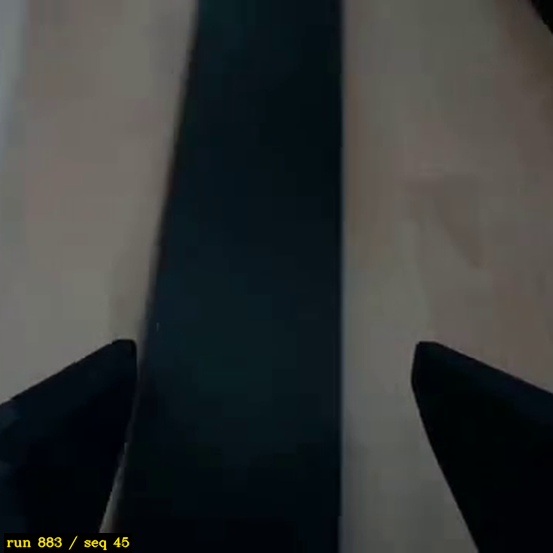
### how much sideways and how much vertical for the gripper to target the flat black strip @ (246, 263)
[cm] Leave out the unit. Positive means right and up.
-0.5, 1.0

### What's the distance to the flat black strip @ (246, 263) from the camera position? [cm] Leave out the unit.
14.3

